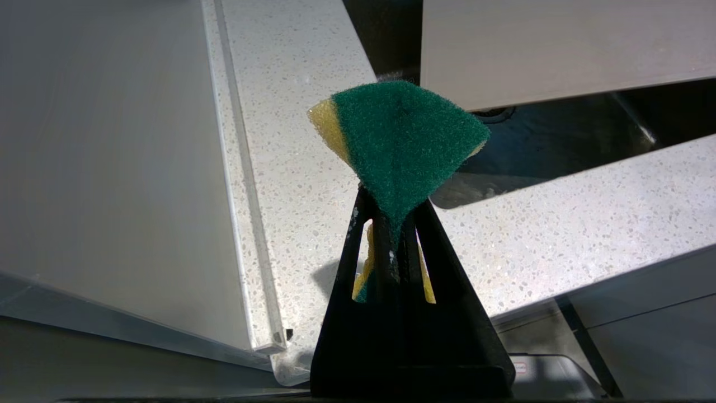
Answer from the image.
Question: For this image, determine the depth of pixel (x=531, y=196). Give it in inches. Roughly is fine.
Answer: Somewhere near 13 inches.

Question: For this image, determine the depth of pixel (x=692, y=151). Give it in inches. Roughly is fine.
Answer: Somewhere near 14 inches.

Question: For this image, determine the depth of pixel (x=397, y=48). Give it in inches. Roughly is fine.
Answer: Somewhere near 26 inches.

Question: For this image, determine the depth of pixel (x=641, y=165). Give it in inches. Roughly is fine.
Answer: Somewhere near 14 inches.

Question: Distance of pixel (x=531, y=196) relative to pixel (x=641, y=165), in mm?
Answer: About 116 millimetres, straight-line.

